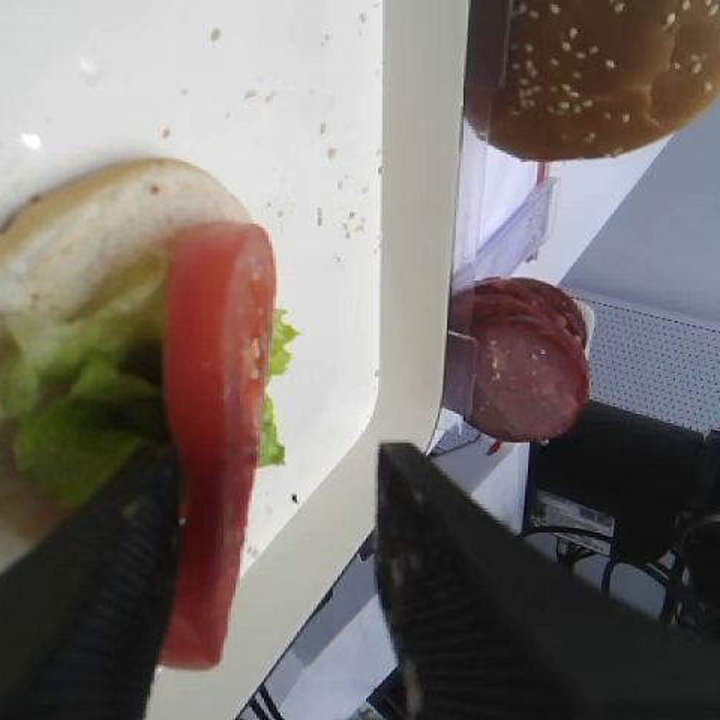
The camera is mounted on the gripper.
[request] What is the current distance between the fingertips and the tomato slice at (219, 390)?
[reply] 0.021 m away.
